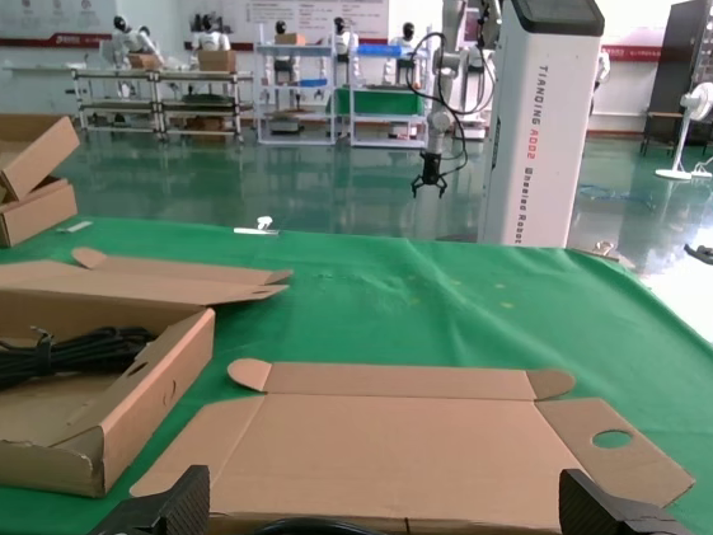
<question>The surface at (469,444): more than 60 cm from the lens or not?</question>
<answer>no</answer>
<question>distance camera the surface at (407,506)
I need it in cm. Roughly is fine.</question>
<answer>26 cm</answer>
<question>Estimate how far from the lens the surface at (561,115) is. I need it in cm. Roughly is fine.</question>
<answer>142 cm</answer>
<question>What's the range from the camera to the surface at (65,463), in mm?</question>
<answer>295 mm</answer>
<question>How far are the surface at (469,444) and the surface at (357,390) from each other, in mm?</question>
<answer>109 mm</answer>
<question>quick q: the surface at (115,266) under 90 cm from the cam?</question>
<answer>yes</answer>
